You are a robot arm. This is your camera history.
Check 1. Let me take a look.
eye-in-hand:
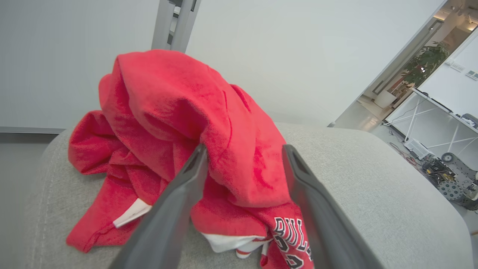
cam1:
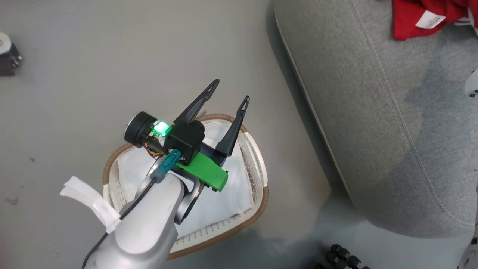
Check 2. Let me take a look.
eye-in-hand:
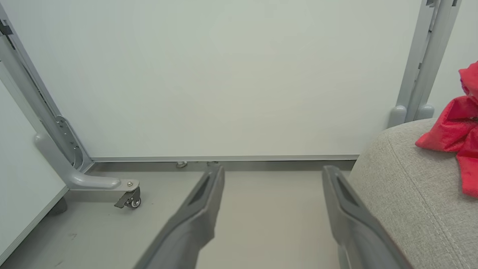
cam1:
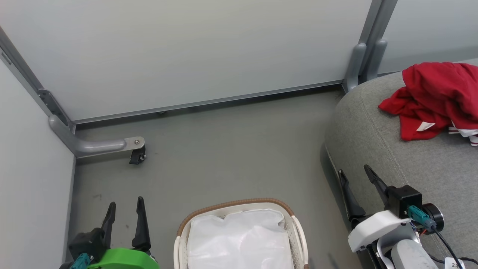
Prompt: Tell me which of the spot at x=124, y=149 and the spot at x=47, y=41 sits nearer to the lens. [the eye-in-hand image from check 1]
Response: spot at x=124, y=149

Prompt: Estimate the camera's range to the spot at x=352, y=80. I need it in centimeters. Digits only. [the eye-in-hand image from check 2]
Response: 59.8

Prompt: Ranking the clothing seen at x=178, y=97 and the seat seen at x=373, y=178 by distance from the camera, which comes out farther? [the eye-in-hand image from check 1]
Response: seat

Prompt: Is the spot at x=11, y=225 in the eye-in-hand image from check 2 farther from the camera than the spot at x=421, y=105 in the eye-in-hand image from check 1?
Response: No.

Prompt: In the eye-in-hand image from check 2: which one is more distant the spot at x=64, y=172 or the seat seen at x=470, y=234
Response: spot at x=64, y=172

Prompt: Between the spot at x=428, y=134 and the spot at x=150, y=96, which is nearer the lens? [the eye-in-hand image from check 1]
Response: spot at x=150, y=96

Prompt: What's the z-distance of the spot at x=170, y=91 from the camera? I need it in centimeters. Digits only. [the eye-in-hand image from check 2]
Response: 69.3

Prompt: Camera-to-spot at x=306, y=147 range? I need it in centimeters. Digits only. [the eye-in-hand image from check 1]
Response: 39.9

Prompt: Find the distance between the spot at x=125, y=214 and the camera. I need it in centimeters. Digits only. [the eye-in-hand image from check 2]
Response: 74.2

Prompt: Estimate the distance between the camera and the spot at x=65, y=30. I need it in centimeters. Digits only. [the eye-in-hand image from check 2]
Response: 64.5

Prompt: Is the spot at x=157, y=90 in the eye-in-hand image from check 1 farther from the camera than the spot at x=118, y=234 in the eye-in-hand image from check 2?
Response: No.

